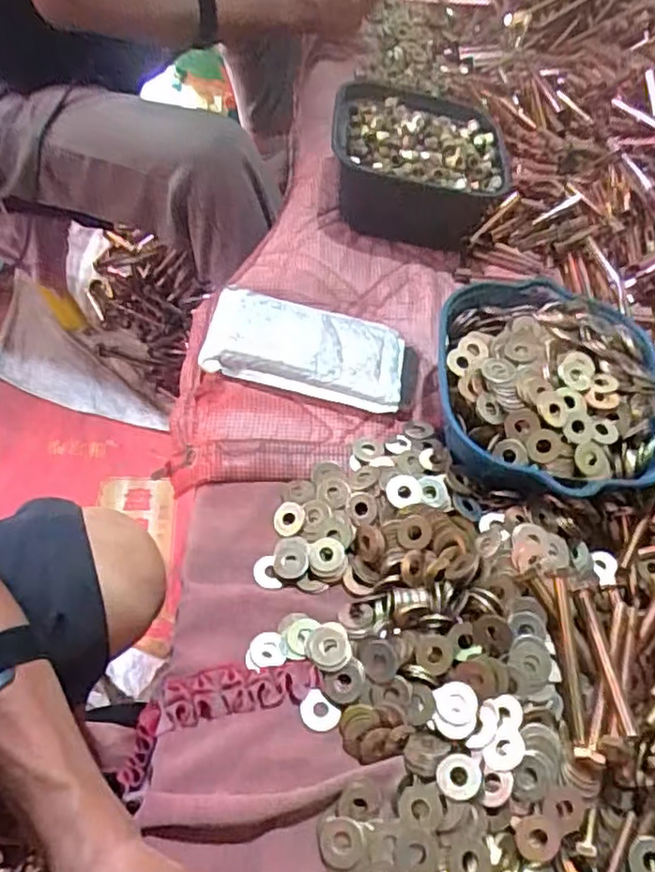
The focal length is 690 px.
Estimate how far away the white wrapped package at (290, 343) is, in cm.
58.3
